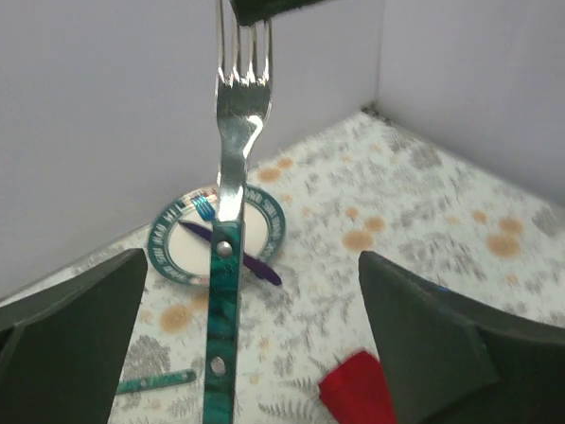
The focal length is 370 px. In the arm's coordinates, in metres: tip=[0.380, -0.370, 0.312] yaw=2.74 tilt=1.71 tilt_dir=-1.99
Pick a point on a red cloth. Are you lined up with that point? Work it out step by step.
Red cloth: pixel (355, 395)
Where the gripper would land, going straight down: (251, 258)
Error right in the picture ~ 0.067 m
Error up in the picture ~ 0.039 m, ignoring height (the point only appears below the landing spot because of the viewpoint)
Picture right, in the arm's axes = (cos(yaw), sin(yaw)) = (cos(2.74), sin(2.74)) = (-0.920, 0.391)
Picture up, in the arm's axes = (-sin(yaw), cos(yaw)) = (-0.391, -0.920)
Move = error right * picture right + error up * picture up = 0.067 * (-0.920, 0.391) + 0.039 * (-0.391, -0.920) = (-0.077, -0.010) m
New position = tip + move = (0.380, -0.370) + (-0.077, -0.010) = (0.303, -0.380) m
Distance to move = sqrt((-0.077)**2 + (-0.010)**2) = 0.078 m
Lined up (within 0.02 m)? 0.078 >= 0.02, so no
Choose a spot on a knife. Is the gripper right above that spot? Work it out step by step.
Knife: pixel (255, 264)
Where the gripper would land, going straight down: (251, 258)
Error right in the picture ~ -0.026 m
Error up in the picture ~ 0.200 m
Picture right, in the arm's axes = (cos(yaw), sin(yaw)) = (cos(2.74), sin(2.74)) = (-0.920, 0.391)
Picture up, in the arm's axes = (-sin(yaw), cos(yaw)) = (-0.391, -0.920)
Move = error right * picture right + error up * picture up = -0.026 * (-0.920, 0.391) + 0.200 * (-0.391, -0.920) = (-0.054, -0.194) m
New position = tip + move = (0.380, -0.370) + (-0.054, -0.194) = (0.326, -0.564) m
Distance to move = sqrt((-0.054)**2 + (-0.194)**2) = 0.201 m
Lined up (within 0.02 m)? 0.201 >= 0.02, so no
